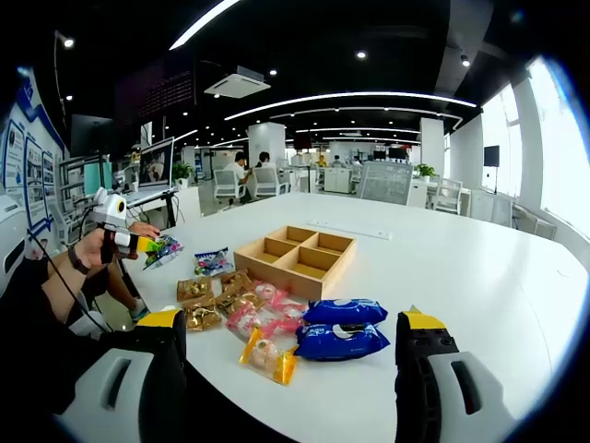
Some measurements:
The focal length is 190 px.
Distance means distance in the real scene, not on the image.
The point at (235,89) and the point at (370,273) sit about 3.74 m from each other.
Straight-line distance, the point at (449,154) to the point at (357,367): 6.29 m.
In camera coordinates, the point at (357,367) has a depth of 0.18 m.
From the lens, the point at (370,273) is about 0.38 m away.
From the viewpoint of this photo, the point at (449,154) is 3.97 m away.
